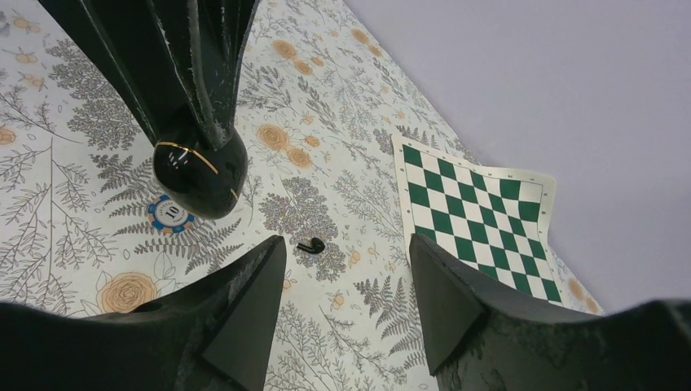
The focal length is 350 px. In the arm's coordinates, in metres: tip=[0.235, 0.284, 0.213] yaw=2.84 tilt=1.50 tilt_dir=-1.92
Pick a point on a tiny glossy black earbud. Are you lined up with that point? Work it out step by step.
Tiny glossy black earbud: pixel (318, 246)
Where the gripper would land if it went straight down: (231, 344)
Gap right in the picture ≈ 0.073 m
Gap up in the picture ≈ 0.110 m
Picture right, in the arm's axes = (cos(yaw), sin(yaw)) = (cos(2.84), sin(2.84)) = (-0.955, 0.297)
Picture up, in the arm's axes = (-sin(yaw), cos(yaw)) = (-0.297, -0.955)
Move = gap right * picture right + gap up * picture up = 0.073 * (-0.955, 0.297) + 0.110 * (-0.297, -0.955) = (-0.102, -0.083) m
New position = tip + move = (0.235, 0.284) + (-0.102, -0.083) = (0.133, 0.201) m
Length of the move = sqrt((-0.102)^2 + (-0.083)^2) = 0.132 m
Lined up (within 0.02 m)? 0.132 >= 0.02, so no
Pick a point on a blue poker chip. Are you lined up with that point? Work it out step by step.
Blue poker chip: pixel (171, 219)
Where the gripper would land if it went straight down: (231, 344)
Gap right in the picture ≈ -0.075 m
Gap up in the picture ≈ 0.101 m
Picture right, in the arm's axes = (cos(yaw), sin(yaw)) = (cos(2.84), sin(2.84)) = (-0.955, 0.297)
Picture up, in the arm's axes = (-sin(yaw), cos(yaw)) = (-0.297, -0.955)
Move = gap right * picture right + gap up * picture up = -0.075 * (-0.955, 0.297) + 0.101 * (-0.297, -0.955) = (0.042, -0.119) m
New position = tip + move = (0.235, 0.284) + (0.042, -0.119) = (0.277, 0.165) m
Length of the move = sqrt(0.042^2 + (-0.119)^2) = 0.126 m
Lined up (within 0.02 m)? 0.126 >= 0.02, so no
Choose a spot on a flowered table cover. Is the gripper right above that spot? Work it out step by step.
Flowered table cover: pixel (97, 256)
Where the gripper would land if it went straight down: (231, 344)
Gap right in the picture ≈ -0.120 m
Gap up in the picture ≈ 0.055 m
Picture right, in the arm's axes = (cos(yaw), sin(yaw)) = (cos(2.84), sin(2.84)) = (-0.955, 0.297)
Picture up, in the arm's axes = (-sin(yaw), cos(yaw)) = (-0.297, -0.955)
Move = gap right * picture right + gap up * picture up = -0.120 * (-0.955, 0.297) + 0.055 * (-0.297, -0.955) = (0.098, -0.088) m
New position = tip + move = (0.235, 0.284) + (0.098, -0.088) = (0.333, 0.196) m
Length of the move = sqrt(0.098^2 + (-0.088)^2) = 0.132 m
Lined up (within 0.02 m)? 0.132 >= 0.02, so no
